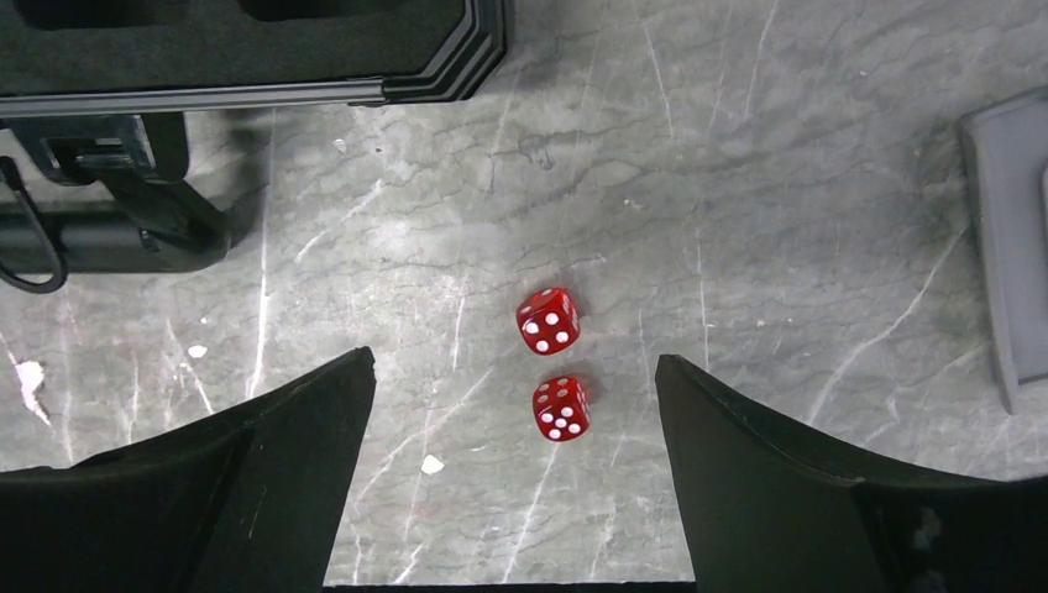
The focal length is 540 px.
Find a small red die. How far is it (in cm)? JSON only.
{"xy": [548, 315], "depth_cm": 18.0}
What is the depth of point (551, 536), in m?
0.241
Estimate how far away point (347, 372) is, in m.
0.127
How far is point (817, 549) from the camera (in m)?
0.064
